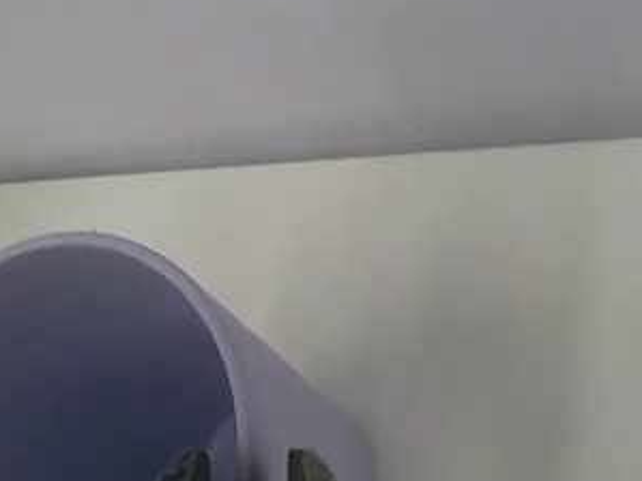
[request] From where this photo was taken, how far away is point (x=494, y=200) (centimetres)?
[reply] The camera is 27.7 cm from point (x=494, y=200).
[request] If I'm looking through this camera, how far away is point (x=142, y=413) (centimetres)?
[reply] Close to 22.4 cm.
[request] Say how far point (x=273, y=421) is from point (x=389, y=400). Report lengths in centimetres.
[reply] approx 11.2 cm
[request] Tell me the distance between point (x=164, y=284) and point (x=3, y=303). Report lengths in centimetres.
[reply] 3.4 cm
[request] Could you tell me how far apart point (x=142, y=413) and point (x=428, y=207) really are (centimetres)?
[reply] Roughly 12.0 cm in a straight line.
